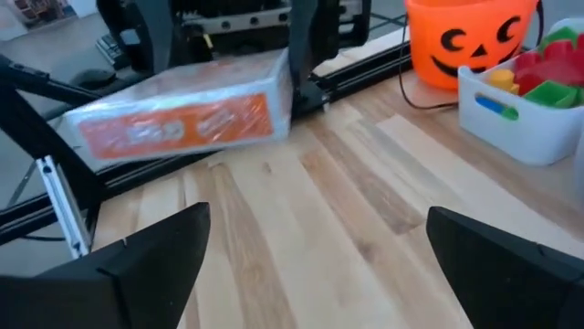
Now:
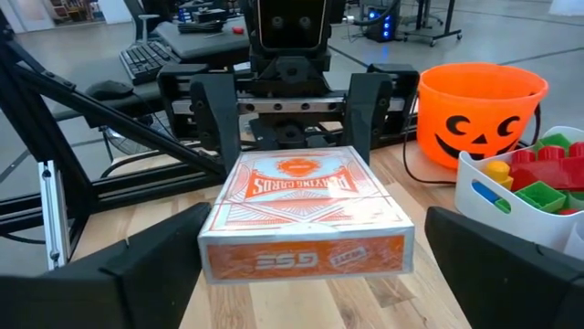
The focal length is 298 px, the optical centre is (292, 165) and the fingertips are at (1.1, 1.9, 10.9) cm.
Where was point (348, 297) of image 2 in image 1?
[362, 231]
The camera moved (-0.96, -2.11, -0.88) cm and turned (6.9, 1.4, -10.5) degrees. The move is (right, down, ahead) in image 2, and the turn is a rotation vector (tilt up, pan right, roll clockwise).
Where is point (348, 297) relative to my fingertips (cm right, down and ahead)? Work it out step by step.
Match in image 1: (362, 231)
Lens distortion: small
With the camera's turn undone = (362, 231) rotated by (-6.9, -1.4, 10.5) degrees = (340, 281)
Disparity in y = 281 - 297 = -16 px
Pixels from centre = 281 - 165 = 116 px
Depth = (focal length * move down - pixels from centre * move ahead) / disparity = (298 * (-2.11) - 116 * (-0.88)) / (-16) = (-628.78 - (-102.08)) / (-16) = -526.7 / (-16) = 32.9 cm
Right of the camera = (x - centre x) * depth / focal length = (348 - 292) * 32.9 / 298 = 6.2 cm
Down from the camera = (y - centre y) * depth / focal length = (297 - 165) * 32.9 / 298 = 14.6 cm
Offset = (right, down, depth) - fingertips = (6.2, 14.6, 32.9) - (1.1, 1.9, 10.9) = (5.1, 12.7, 22.0) cm
Between the fingers? no
